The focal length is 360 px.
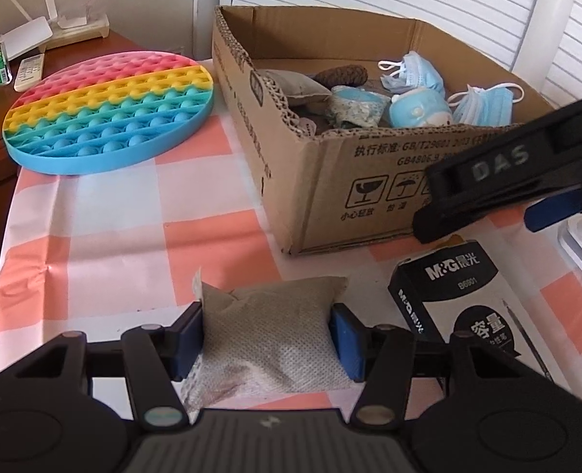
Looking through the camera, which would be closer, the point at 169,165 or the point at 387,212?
the point at 387,212

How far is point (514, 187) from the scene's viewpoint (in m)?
0.116

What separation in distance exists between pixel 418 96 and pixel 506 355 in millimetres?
196

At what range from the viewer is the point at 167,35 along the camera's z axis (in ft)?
2.640

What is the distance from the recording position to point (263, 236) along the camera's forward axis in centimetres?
20.5

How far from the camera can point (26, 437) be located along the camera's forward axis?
0.142 feet

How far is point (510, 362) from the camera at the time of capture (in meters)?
0.076

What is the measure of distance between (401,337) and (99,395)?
12.5cm

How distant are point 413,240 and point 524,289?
0.087 m

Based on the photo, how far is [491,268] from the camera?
18.4 centimetres

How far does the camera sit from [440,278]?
0.174 m

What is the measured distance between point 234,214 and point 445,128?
12.8cm

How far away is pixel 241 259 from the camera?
0.192 meters

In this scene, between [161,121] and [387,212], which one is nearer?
[387,212]

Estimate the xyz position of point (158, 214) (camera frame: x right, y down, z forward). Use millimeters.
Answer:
(-79, -13, 204)

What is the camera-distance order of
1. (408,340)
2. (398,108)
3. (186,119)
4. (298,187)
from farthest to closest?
(186,119), (398,108), (298,187), (408,340)

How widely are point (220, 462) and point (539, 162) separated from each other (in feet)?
0.420

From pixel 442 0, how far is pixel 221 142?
472 mm

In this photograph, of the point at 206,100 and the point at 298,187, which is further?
the point at 206,100

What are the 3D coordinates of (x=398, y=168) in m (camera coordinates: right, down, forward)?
(0.052, -0.033, 0.167)

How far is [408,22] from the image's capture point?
365 millimetres

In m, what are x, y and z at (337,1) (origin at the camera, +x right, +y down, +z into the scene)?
(0.097, -0.454, 0.591)

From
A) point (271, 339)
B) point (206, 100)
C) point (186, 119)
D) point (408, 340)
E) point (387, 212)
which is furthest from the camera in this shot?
point (206, 100)
